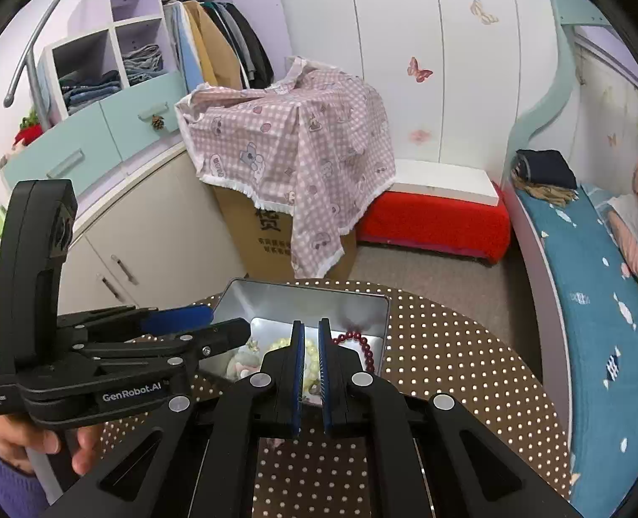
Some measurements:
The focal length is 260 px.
[INFO] depth to the surface at column 182, row 427 (inches): 1.9
[INFO] depth at the surface at column 503, row 332 (inches): 35.1
[INFO] closer to viewer the surface at column 102, row 287 vs the surface at column 334, row 97: surface at column 102, row 287
[INFO] the surface at column 368, row 147 vs the surface at column 378, row 254 nearer: surface at column 368, row 147
[INFO] the surface at column 102, row 287 ↔ the surface at column 368, row 147 distance (inches): 41.6
[INFO] distance from camera to the surface at column 421, row 104 (inches): 42.1
